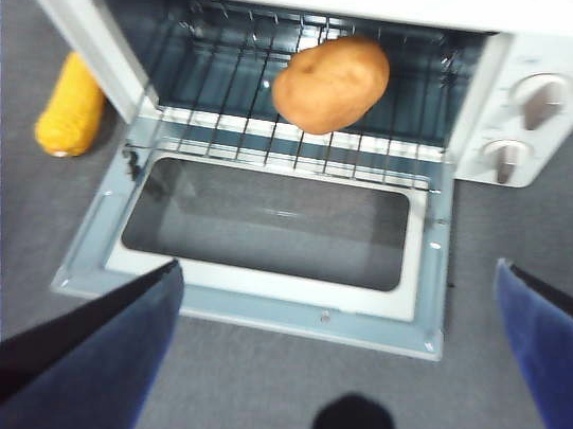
Suppose the orange-brown potato and the yellow-orange ball switched positions. On which side of the yellow-orange ball would the orange-brown potato then be, right or left? -> Left.
If someone blew on the yellow-orange ball from the side facing away from the middle of the photo, which way would it drift in the image, left or right? -> Right.
